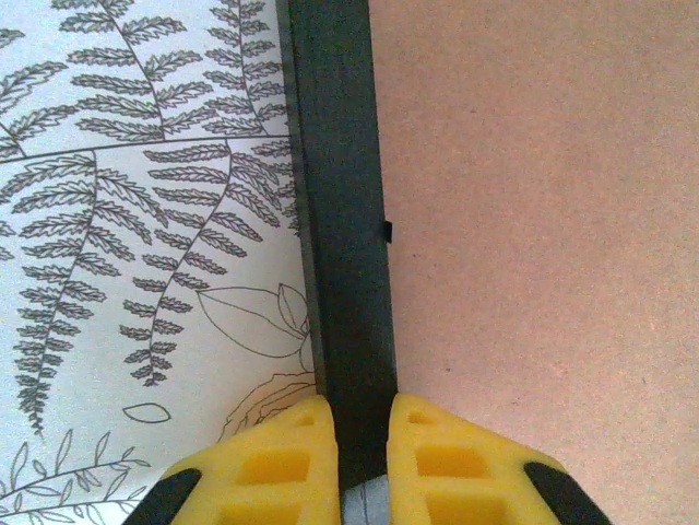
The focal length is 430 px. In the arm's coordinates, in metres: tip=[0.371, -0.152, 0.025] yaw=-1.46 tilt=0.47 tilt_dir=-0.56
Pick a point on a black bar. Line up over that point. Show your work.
Black bar: pixel (326, 35)
Spot straight below the gripper: (361, 419)
Gap right in the image ≈ -0.006 m
Gap up in the image ≈ 0.078 m
Image right, in the arm's axes = (cos(yaw), sin(yaw)) = (cos(-1.46), sin(-1.46)) = (0.111, -0.994)
Image up, in the arm's axes = (-sin(yaw), cos(yaw)) = (0.994, 0.111)
Move = gap right × image right + gap up × image up = -0.006 × (0.111, -0.994) + 0.078 × (0.994, 0.111) = (0.077, 0.015) m
Goal = tip + move = (0.371, -0.152) + (0.077, 0.015) = (0.448, -0.137) m
Distance to move = √(0.077² + 0.015²) = 0.078 m
Lined up to begin with (within 0.02 m)? 0.078 ≥ 0.02, so no
